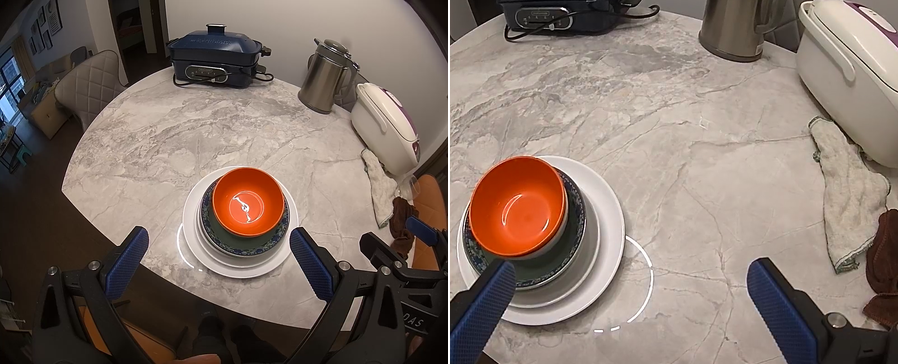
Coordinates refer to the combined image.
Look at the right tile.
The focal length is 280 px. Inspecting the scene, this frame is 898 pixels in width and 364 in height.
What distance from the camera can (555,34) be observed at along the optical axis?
576 mm

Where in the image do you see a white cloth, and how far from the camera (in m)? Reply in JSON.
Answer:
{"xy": [846, 192], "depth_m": 0.385}

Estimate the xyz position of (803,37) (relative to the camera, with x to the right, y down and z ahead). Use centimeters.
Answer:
(27.3, -28.7, 47.8)

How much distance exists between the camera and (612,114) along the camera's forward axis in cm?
45.4

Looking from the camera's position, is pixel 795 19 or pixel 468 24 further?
pixel 468 24

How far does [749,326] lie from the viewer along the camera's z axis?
1.014 ft

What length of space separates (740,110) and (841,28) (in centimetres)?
24.6

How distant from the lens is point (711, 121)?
467 millimetres

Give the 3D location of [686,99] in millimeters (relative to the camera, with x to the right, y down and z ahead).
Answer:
(24, -146, 488)

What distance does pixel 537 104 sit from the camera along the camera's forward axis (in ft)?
1.48

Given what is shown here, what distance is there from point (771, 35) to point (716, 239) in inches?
31.38

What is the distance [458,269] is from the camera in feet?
0.96

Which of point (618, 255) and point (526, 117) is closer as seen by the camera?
point (618, 255)

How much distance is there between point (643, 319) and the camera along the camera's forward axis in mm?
303

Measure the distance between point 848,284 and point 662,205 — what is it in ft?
1.01

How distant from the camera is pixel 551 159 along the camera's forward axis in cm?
36.5

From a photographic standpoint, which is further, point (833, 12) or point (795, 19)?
point (795, 19)

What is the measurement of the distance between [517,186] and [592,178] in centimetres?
9.9
